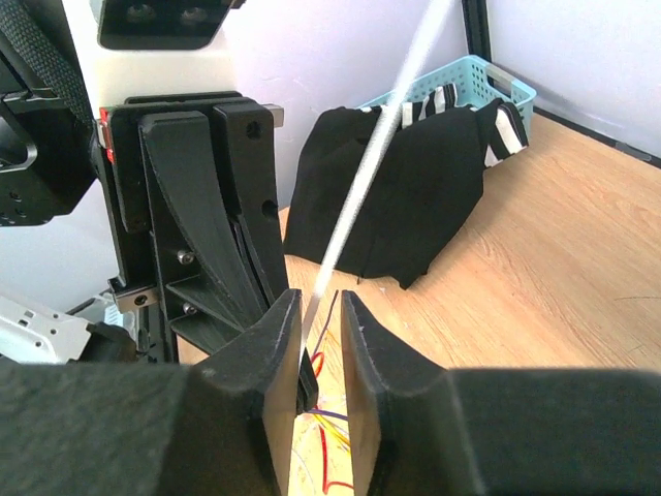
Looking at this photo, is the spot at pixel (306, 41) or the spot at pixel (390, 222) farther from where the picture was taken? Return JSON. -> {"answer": "spot at pixel (306, 41)"}
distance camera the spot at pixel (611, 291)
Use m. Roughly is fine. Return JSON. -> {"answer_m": 0.44}
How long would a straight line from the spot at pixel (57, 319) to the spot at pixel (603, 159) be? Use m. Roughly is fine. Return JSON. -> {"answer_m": 0.73}
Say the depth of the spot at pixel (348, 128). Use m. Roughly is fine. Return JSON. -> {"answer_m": 0.63}
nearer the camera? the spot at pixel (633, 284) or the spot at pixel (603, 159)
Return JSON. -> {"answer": "spot at pixel (633, 284)"}
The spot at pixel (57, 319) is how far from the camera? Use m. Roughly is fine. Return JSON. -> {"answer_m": 0.45}
